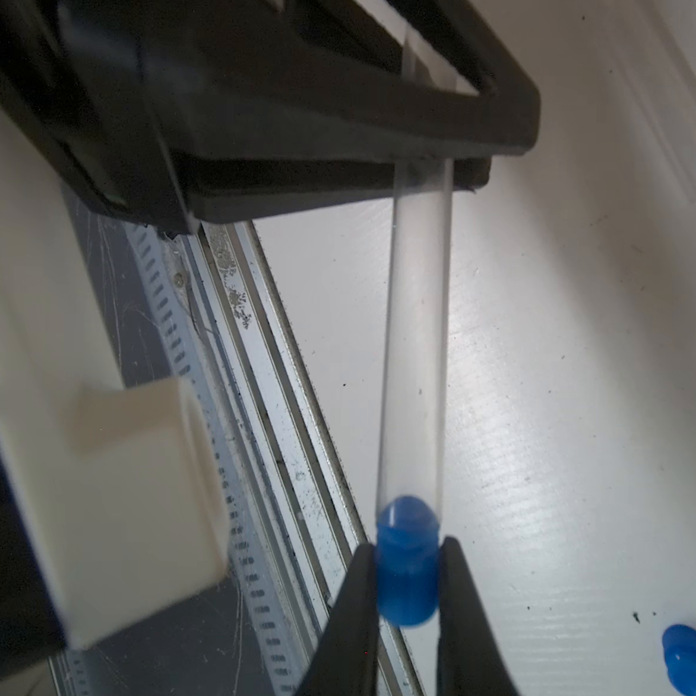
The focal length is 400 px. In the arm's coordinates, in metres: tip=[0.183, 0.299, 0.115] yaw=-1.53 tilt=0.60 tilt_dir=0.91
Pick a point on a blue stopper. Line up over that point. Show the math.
Blue stopper: pixel (408, 603)
Where the gripper would land: (504, 433)
Offset right in the picture ~ 0.007 m, after correcting for the viewing angle (in raw pixels, the point is left of the landing spot)
Offset up in the picture ~ 0.001 m
Picture right, in the arm's axes = (cos(yaw), sin(yaw)) = (cos(-1.53), sin(-1.53)) = (0.041, -0.999)
Picture up, in the arm's axes = (-sin(yaw), cos(yaw)) = (0.999, 0.041)
Move = offset right * picture right + offset up * picture up = 0.007 * (0.041, -0.999) + 0.001 * (0.999, 0.041) = (0.001, -0.007) m
Target = tip + move = (0.183, 0.299) + (0.001, -0.007) = (0.184, 0.292) m
Distance to move = sqrt(0.001**2 + (-0.007)**2) = 0.007 m
Lined up already (within 0.02 m)? 0.007 < 0.02, so yes
